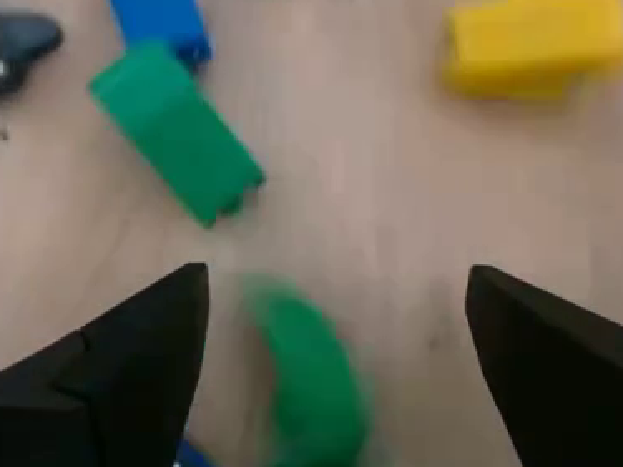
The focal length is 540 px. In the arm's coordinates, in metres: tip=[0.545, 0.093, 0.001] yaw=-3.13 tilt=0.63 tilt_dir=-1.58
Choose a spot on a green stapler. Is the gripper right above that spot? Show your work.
Green stapler: pixel (304, 383)
Going straight down, the gripper lands at: (342, 297)
Offset right in the picture ≈ -0.008 m
Offset up in the picture ≈ -0.018 m
Picture right, in the arm's axes = (cos(yaw), sin(yaw)) = (cos(-3.13), sin(-3.13)) = (-1.000, -0.012)
Picture up, in the arm's axes = (-sin(yaw), cos(yaw)) = (0.012, -1.000)
Move = offset right · picture right + offset up · picture up = -0.008 · (-1.000, -0.012) + (-0.018) · (0.012, -1.000) = (0.008, 0.018) m
New position = tip + move = (0.545, 0.093) + (0.008, 0.018) = (0.553, 0.111) m
Distance to move = √(0.008² + 0.018²) = 0.01970 m
Lined up (within 0.02 m)? 0.01970 < 0.02, so yes
